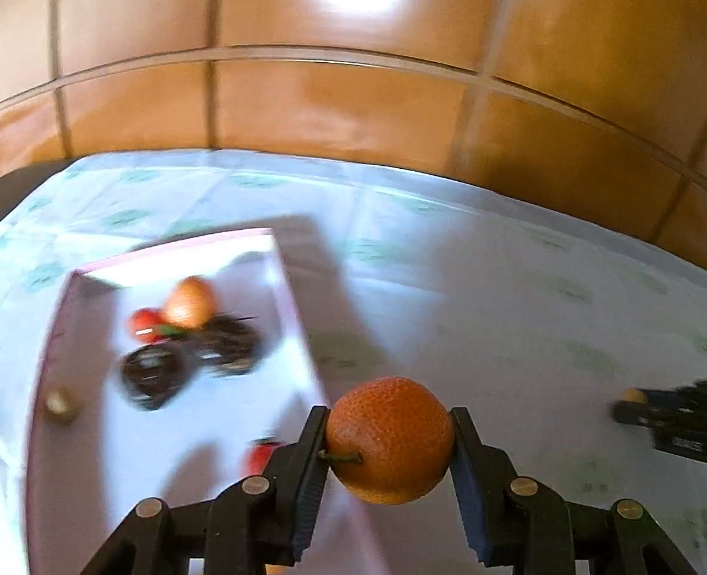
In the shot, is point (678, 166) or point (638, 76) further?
point (678, 166)

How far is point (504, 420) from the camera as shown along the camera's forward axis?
8.53 inches

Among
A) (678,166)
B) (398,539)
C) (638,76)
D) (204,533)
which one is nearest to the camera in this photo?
(204,533)

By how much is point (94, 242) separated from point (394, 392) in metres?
0.376

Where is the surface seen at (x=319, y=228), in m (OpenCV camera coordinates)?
(-0.034, -0.058, 0.357)

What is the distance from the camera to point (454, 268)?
0.335m

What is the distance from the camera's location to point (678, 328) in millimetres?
324

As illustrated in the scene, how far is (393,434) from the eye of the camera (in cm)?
9.2

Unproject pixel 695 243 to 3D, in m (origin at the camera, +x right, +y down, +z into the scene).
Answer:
(0.636, -0.104, 0.454)

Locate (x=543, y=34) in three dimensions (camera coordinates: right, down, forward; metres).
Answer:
(0.232, -0.337, 0.339)

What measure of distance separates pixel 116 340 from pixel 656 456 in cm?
43.5

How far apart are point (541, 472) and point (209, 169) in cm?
49.0

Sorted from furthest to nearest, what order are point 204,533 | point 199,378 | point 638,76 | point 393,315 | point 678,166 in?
point 678,166 → point 638,76 → point 393,315 → point 199,378 → point 204,533

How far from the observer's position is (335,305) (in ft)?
0.921

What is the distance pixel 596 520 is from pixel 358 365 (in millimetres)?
192

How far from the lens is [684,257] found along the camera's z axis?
1.565 ft

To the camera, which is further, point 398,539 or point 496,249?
point 496,249

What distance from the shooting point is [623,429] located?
8.47 inches

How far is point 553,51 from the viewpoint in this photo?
0.351m

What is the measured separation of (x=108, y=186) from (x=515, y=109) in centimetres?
56.9

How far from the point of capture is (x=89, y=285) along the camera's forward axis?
0.256 metres

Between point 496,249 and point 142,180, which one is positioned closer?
point 496,249

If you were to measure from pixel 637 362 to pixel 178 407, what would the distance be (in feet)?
1.303
